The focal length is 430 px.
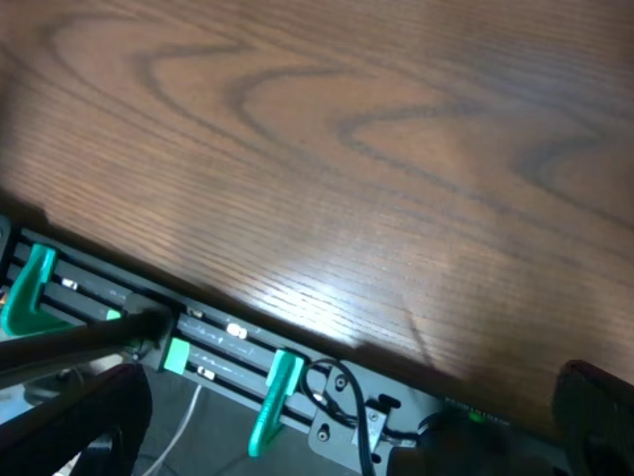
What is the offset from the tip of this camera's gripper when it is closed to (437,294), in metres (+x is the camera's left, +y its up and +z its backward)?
(-0.082, -0.007, -0.213)

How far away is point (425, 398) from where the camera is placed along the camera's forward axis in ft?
0.923

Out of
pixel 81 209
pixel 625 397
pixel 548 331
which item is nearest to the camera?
pixel 625 397

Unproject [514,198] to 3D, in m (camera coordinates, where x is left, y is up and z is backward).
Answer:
(-0.141, 0.028, -0.295)

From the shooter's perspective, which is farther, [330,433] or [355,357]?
[355,357]

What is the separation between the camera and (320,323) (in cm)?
33.1

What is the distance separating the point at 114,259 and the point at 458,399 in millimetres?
304

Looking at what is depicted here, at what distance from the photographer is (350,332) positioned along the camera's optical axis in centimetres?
32.4

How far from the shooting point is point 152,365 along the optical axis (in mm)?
338

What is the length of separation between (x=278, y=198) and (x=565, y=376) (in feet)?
0.912

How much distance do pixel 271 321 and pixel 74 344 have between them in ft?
0.444

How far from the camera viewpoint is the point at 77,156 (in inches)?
15.69

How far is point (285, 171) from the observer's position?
344 mm

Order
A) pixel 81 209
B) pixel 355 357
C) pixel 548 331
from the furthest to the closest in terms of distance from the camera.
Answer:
pixel 81 209 → pixel 355 357 → pixel 548 331

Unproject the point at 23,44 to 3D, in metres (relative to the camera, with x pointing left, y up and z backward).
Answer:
(0.276, 0.183, -0.421)

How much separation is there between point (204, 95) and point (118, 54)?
0.316 feet

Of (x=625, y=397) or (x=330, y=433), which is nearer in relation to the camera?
(x=625, y=397)

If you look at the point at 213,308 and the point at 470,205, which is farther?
the point at 213,308

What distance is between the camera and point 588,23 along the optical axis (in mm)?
286

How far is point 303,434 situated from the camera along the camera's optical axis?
0.322 metres

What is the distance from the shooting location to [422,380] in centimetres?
30.8

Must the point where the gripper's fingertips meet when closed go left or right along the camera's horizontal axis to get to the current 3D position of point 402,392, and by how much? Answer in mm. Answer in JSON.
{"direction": "right", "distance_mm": 51}

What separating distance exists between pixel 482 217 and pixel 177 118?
0.863 ft

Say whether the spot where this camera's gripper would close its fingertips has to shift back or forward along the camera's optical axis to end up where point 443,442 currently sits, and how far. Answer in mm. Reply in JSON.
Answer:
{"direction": "forward", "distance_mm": 169}

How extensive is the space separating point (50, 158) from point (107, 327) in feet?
0.674

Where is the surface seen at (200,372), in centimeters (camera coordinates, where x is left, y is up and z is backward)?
(8.9, -10.3, -33.6)

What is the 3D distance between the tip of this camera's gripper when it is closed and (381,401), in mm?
215
